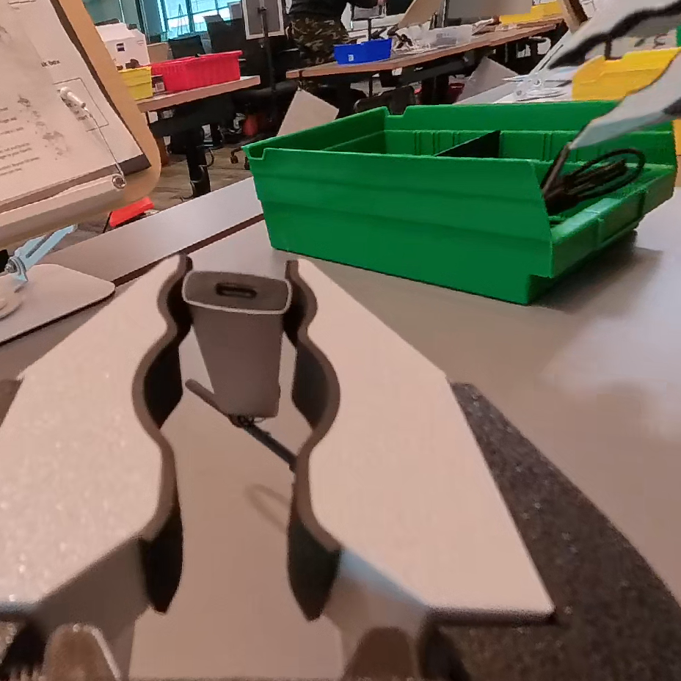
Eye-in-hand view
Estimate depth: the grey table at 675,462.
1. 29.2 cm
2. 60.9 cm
1
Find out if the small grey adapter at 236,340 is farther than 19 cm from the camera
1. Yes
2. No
2
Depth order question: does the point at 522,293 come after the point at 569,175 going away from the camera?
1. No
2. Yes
1
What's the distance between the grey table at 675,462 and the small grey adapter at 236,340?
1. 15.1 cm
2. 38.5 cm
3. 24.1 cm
3
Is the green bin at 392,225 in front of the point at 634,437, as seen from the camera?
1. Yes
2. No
2
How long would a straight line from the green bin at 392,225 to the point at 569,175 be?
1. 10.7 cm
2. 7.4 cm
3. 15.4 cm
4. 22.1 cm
3
